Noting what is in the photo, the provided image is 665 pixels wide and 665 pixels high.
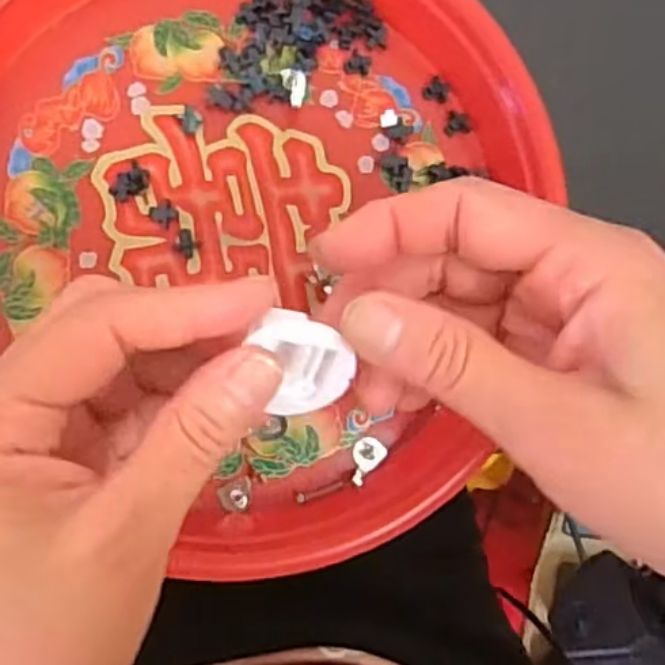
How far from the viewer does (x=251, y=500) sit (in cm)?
29.3

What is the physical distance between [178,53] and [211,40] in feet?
0.045

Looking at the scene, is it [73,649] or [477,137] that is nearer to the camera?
[73,649]

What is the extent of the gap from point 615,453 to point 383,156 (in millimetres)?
166

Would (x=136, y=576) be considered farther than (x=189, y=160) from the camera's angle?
No

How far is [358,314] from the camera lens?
19.5 centimetres

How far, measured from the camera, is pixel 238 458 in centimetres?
29.3

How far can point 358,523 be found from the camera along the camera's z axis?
281 mm

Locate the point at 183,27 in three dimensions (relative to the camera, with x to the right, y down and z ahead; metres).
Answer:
(-0.058, -0.118, 0.302)

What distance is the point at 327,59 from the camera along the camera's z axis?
30.8cm

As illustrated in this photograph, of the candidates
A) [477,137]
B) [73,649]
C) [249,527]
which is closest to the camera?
[73,649]

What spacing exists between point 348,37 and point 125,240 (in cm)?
11.8

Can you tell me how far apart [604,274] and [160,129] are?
179 mm

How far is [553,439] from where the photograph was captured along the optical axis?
0.184m

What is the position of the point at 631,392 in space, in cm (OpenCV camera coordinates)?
(6.8, 1.4, 18.1)

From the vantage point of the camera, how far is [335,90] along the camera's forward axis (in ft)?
1.010

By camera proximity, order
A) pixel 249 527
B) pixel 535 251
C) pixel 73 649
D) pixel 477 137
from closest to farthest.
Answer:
pixel 73 649
pixel 535 251
pixel 249 527
pixel 477 137

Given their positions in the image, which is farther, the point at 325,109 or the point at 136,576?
the point at 325,109

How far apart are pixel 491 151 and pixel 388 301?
0.461 feet

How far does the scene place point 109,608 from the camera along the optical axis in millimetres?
181

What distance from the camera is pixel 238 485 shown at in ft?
0.956

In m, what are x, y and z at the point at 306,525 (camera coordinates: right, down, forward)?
(-0.010, 0.070, 0.283)

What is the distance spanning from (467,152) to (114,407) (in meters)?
0.176
